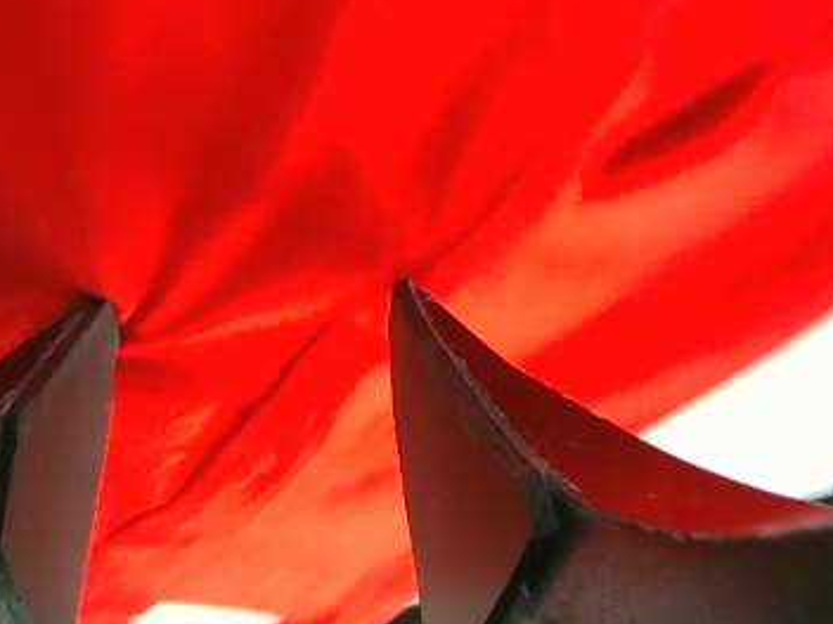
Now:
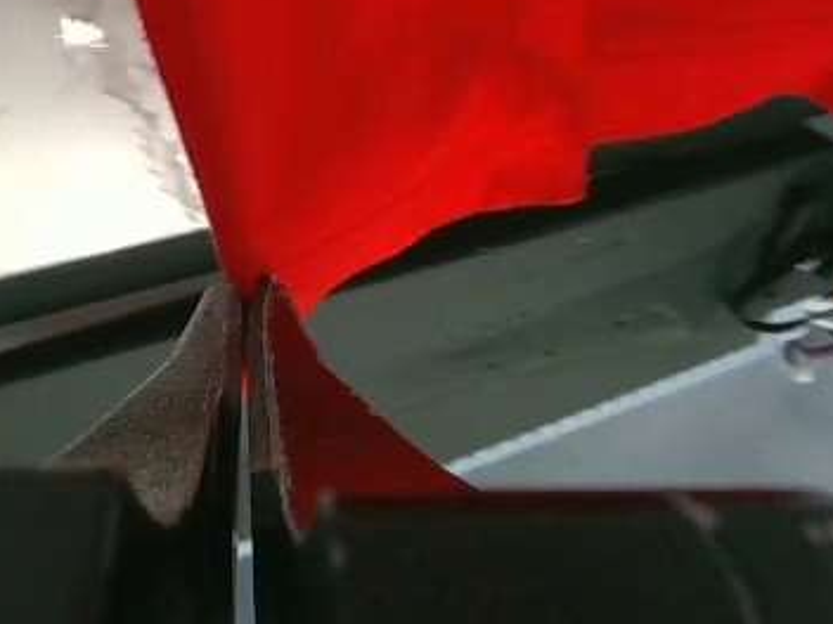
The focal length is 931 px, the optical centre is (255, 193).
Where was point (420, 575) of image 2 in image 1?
on the gripper
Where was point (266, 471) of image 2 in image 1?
on the gripper
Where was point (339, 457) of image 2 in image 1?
on the gripper
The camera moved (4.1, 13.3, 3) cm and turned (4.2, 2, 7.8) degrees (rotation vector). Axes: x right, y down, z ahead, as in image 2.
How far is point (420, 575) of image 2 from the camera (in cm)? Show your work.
In image 1: it moves with the camera, so can't triangulate
Depth ≈ 3.2 cm
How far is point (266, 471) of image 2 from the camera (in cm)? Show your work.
In image 1: it moves with the camera, so can't triangulate
Depth ≈ 7.8 cm
